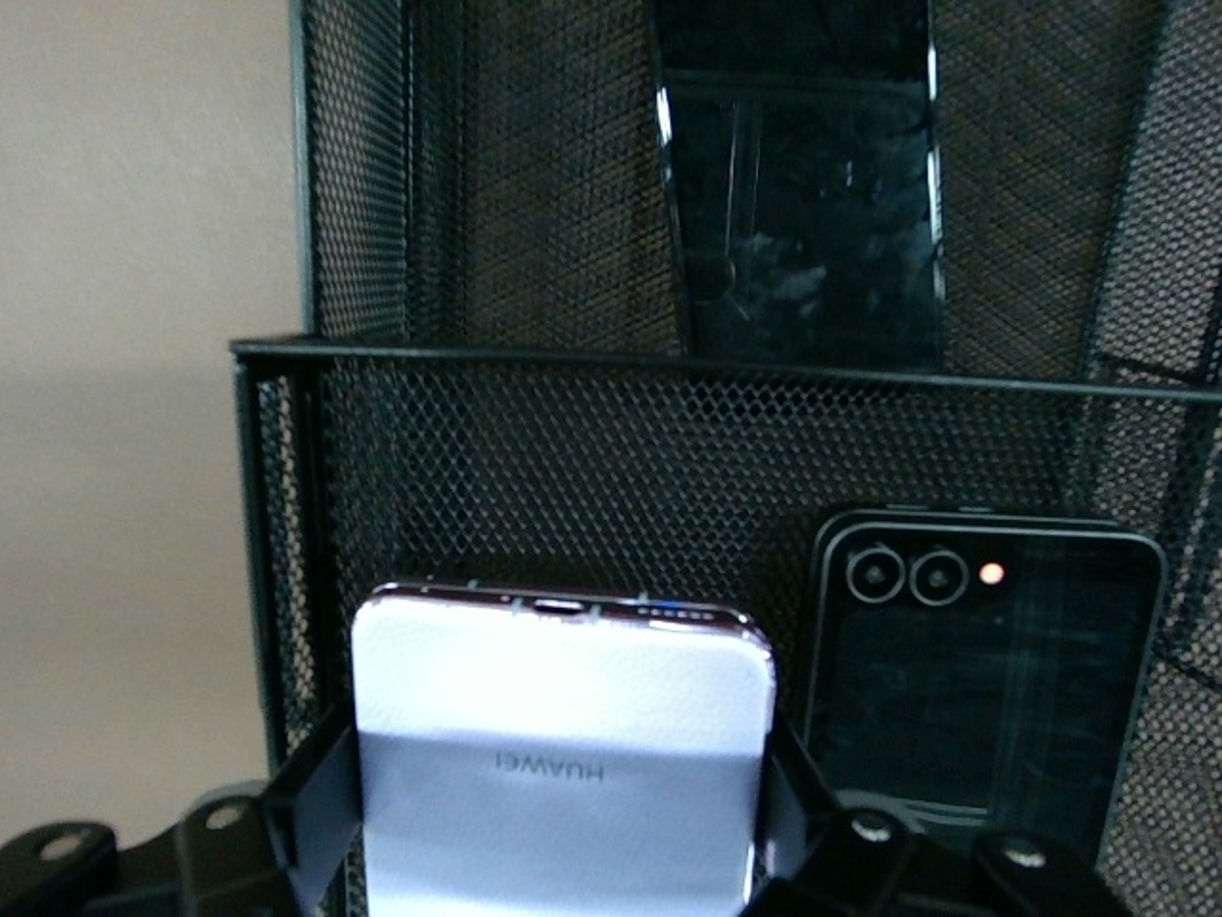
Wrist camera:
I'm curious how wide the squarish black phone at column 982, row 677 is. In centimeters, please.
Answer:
Around 7.2 centimeters
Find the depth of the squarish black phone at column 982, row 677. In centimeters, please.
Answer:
Around 15.8 centimeters
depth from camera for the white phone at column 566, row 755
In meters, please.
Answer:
Around 0.135 meters
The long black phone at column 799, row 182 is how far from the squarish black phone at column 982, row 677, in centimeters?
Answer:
Around 12.6 centimeters
